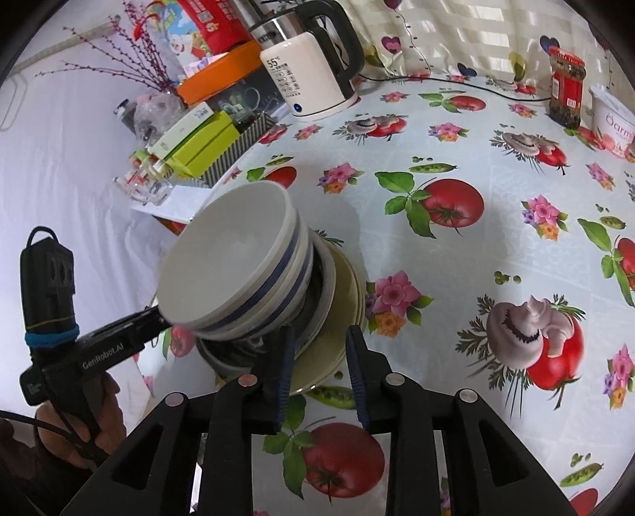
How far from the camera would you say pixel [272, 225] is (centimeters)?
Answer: Maybe 13 cm.
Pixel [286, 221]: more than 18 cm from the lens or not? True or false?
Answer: False
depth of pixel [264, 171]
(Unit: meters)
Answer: I'd estimate 0.38 m.
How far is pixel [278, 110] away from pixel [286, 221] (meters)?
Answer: Approximately 0.58 m.
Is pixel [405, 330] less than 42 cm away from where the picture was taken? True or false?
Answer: True
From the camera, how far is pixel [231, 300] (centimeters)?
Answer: Roughly 11 cm from the viewpoint.
